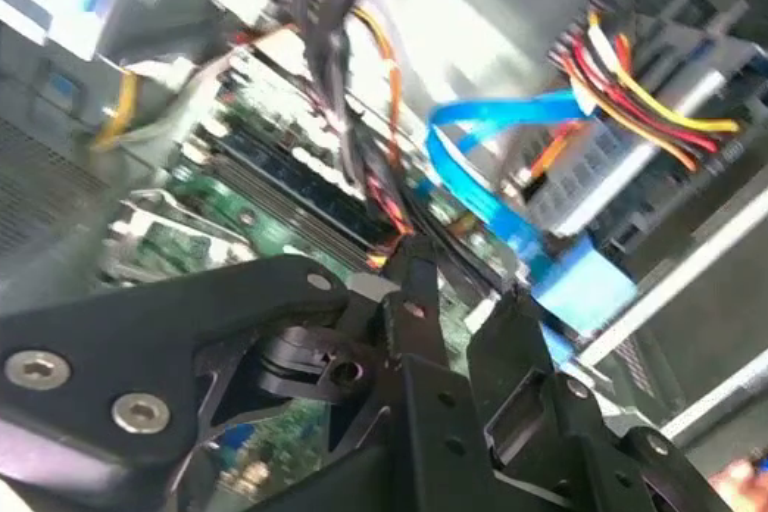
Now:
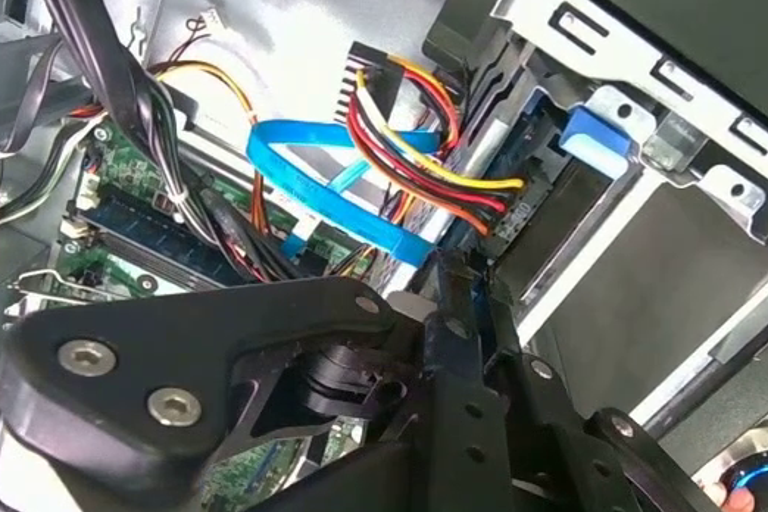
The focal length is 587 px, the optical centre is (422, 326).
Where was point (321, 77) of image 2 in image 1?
[455, 39]
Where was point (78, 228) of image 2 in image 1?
[203, 154]
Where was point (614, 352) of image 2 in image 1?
[716, 313]
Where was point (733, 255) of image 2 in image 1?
out of view
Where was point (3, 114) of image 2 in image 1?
[201, 22]
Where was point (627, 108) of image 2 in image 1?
out of view
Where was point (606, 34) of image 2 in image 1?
out of view
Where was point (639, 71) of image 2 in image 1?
out of view
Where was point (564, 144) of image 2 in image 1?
out of view
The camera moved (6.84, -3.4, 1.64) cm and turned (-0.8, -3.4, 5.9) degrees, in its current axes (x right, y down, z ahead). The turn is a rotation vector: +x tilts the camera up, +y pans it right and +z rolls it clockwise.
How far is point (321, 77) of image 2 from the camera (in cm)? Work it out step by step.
In image 1: (455, 39)
Lens distortion: small
Corrected for the turn = (455, 39) rotated by (0.8, 3.4, -5.9) degrees = (460, 24)
Parallax in x = 460 − 321 = 139 px
Pixels from centre = 460 − 422 = 38 px
Depth = (focal length × move right − pixels from centre × move ahead) / parallax = (587 × 6.84 − 38 × 1.64) / 139 = (4015.08 − 62.32) / 139 = 3952.76 / 139 = 28.4 cm
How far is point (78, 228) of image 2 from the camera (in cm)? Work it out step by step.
In image 1: (203, 154)
Lens distortion: small
Corrected for the turn = (203, 154) rotated by (0.8, 3.4, -5.9) degrees = (225, 170)
Parallax in x = 225 − 78 = 147 px
Pixels from centre = 225 − 422 = -197 px
Depth = (focal length × move right − pixels from centre × move ahead) / parallax = (587 × 6.84 − (-197) × 1.64) / 147 = (4015.08 − (-323.08)) / 147 = 4338.16 / 147 = 29.5 cm
